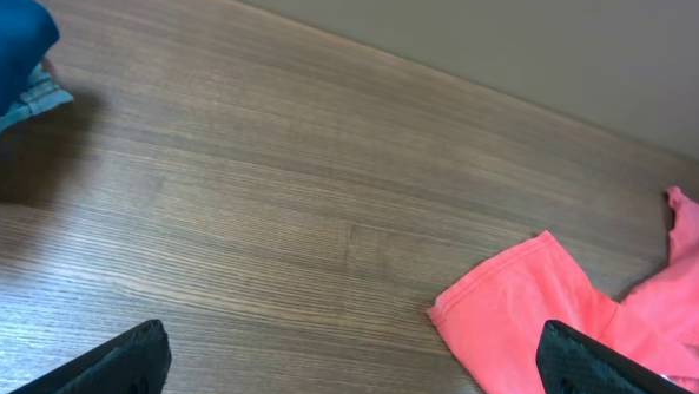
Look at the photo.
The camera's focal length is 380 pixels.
Query: Compute the depth of the spot at pixel (314, 179) in camera coordinates.
Result: 37cm
Query: For this image, is the spot at pixel (320, 184) less than 59cm away from the camera? Yes or no?
Result: yes
Query: distance from camera to the spot at pixel (460, 86)?
Result: 53cm
Query: Guess how far the spot at pixel (287, 69) is from the lens.
Result: 44cm
Query: What's the z-distance of the spot at pixel (7, 271) from the camera?
Result: 25cm
Query: Am I right that the spot at pixel (143, 37) is closer to the camera than the spot at pixel (77, 150), or not? Yes or no?
Result: no
Query: For the log: distance between the spot at pixel (460, 86) and the spot at pixel (77, 150)?
Result: 45cm
